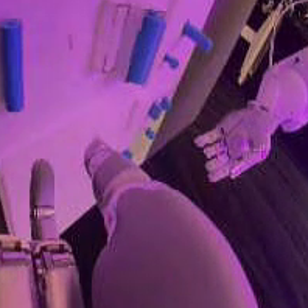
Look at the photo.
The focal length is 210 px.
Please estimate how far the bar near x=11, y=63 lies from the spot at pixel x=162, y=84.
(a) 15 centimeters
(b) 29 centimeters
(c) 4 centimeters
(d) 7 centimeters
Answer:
(b)
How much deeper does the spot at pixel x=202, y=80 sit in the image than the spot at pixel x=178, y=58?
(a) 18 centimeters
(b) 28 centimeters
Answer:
(b)
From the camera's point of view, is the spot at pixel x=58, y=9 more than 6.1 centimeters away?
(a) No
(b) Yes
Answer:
(b)
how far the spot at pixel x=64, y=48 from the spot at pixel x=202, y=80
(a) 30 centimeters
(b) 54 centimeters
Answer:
(b)
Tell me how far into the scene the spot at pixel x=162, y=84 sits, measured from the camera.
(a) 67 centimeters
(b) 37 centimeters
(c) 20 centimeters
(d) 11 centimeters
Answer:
(b)
